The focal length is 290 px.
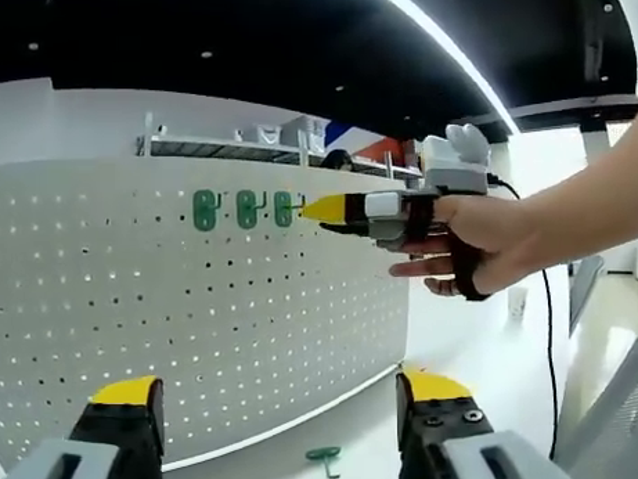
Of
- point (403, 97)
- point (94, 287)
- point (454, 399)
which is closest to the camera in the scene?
point (454, 399)

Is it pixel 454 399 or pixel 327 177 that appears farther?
pixel 327 177

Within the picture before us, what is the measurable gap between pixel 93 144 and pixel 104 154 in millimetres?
152

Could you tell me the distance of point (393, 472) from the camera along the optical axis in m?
0.26

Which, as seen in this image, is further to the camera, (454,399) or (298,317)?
(298,317)

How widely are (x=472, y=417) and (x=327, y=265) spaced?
1.120ft

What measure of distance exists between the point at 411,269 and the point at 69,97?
3.08 metres

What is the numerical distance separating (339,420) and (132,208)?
1.313 ft

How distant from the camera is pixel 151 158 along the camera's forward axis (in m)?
0.25

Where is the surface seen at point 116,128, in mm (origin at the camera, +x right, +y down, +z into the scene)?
(-1830, -1059, 2094)

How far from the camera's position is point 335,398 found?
0.43 metres

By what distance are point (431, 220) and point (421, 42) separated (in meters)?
3.13

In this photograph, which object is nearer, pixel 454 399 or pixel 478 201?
pixel 454 399

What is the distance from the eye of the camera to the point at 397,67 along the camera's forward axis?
9.358 ft

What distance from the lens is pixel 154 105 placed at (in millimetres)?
2328

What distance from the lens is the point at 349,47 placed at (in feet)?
8.01

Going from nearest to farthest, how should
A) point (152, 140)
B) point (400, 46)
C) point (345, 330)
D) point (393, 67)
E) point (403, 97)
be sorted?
point (345, 330), point (152, 140), point (400, 46), point (393, 67), point (403, 97)

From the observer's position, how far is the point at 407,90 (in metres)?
3.37

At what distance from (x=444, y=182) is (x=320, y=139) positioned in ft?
10.06

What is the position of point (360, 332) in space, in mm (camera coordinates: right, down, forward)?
(71, 153, 465)

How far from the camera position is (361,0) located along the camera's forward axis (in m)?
1.80

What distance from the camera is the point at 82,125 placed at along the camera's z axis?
6.088 ft

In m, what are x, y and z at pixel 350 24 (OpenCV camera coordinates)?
(0.360, -1.907, 2.093)
